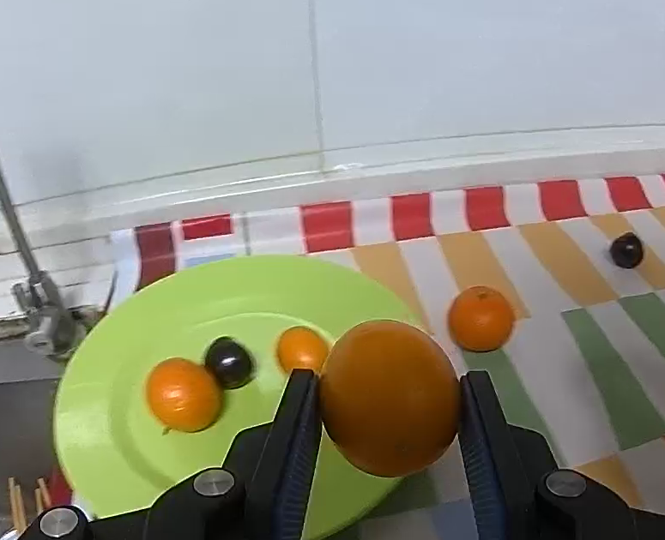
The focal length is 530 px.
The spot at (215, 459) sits 26cm from the camera.
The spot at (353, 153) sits 42cm from the camera.
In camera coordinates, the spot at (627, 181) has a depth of 44cm.
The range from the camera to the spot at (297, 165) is 42cm.
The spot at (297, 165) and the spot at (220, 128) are 7cm apart.
